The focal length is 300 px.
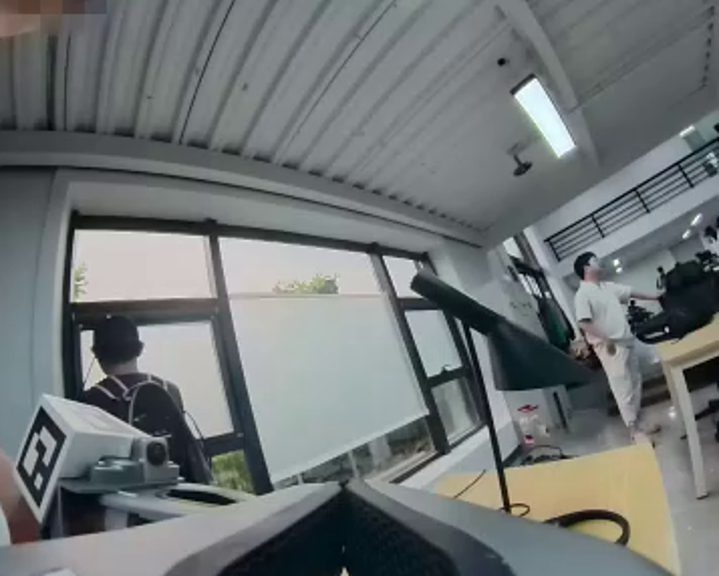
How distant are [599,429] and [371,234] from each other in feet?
10.008

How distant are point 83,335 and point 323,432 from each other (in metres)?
1.633

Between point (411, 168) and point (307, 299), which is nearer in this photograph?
point (307, 299)

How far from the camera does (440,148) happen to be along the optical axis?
8.718 feet

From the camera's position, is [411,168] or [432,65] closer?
[432,65]

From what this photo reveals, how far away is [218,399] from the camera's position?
1.617 m

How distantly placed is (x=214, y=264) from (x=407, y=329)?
6.149ft

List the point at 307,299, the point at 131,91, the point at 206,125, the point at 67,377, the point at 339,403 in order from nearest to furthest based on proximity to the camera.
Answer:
the point at 67,377 < the point at 131,91 < the point at 206,125 < the point at 339,403 < the point at 307,299

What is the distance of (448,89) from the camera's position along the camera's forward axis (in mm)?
2083

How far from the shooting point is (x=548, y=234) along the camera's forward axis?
287.60 inches

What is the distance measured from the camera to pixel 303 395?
201.2 centimetres

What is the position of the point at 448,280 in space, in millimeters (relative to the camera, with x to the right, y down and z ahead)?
(1069, -98, 3629)

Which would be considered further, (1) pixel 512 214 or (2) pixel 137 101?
(1) pixel 512 214

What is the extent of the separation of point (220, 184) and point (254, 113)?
0.528m

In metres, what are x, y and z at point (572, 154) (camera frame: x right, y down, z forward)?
(2.544, -1.673, 3.185)

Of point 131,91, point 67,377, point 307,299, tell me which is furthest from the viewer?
point 307,299

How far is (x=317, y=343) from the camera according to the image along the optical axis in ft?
7.573

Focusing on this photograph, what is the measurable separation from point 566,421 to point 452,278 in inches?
82.18

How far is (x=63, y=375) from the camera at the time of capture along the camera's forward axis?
3.544 feet

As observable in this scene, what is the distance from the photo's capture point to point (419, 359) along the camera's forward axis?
2.875m

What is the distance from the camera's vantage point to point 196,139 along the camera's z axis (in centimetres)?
181.7

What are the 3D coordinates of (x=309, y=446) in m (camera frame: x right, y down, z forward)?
(-0.338, 1.063, 1.851)

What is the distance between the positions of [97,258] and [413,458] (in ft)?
9.346
